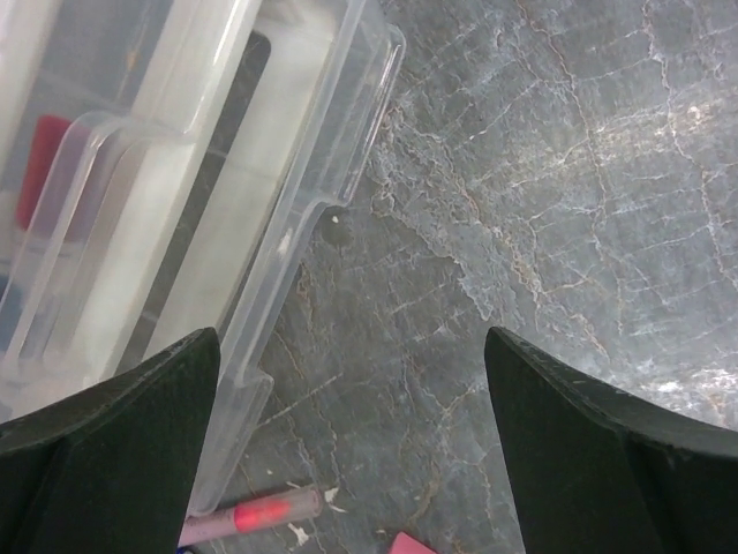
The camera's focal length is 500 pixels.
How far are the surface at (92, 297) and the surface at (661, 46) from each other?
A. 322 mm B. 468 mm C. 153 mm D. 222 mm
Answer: D. 222 mm
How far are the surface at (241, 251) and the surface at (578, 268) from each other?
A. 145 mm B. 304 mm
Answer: A. 145 mm
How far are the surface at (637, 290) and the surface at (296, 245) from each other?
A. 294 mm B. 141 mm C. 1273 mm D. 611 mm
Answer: B. 141 mm
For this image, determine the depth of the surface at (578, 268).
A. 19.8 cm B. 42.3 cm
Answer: A. 19.8 cm
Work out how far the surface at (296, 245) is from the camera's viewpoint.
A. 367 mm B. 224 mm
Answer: B. 224 mm
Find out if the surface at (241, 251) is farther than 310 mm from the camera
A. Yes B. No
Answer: B. No
